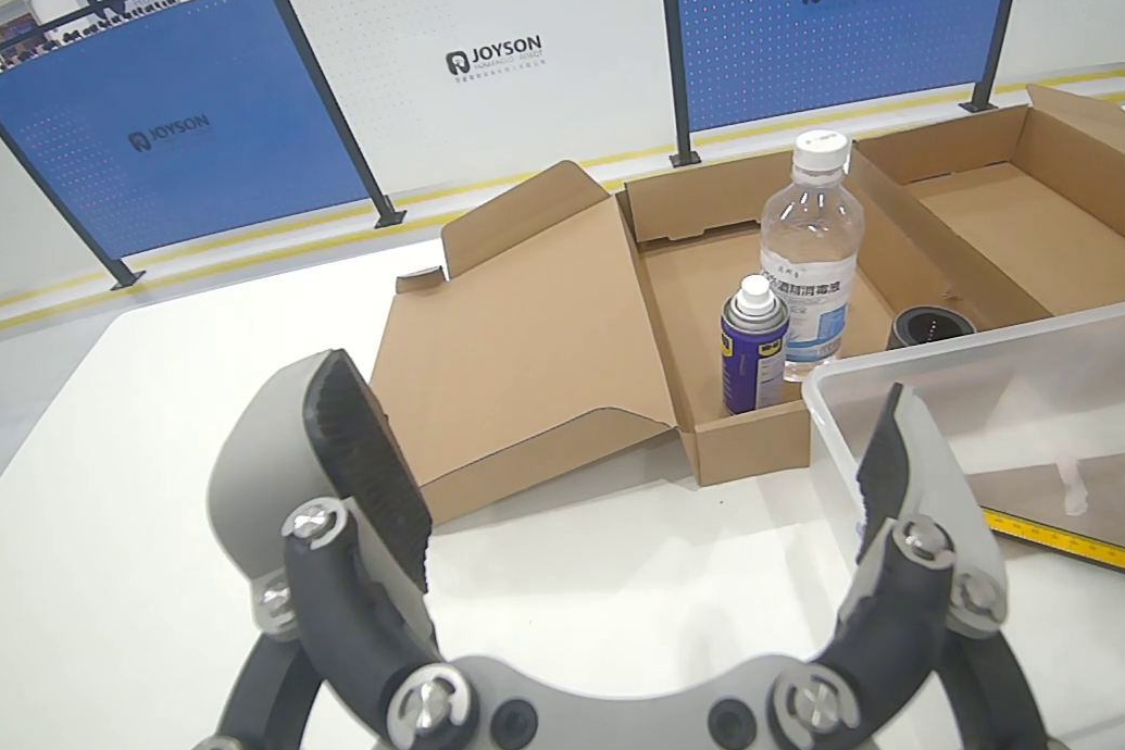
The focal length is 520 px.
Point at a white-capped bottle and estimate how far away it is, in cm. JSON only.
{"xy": [814, 221], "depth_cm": 31.9}
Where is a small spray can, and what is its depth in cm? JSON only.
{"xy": [757, 316], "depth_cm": 33.0}
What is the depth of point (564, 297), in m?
0.453
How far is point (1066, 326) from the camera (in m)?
0.292
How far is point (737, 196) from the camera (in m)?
0.544
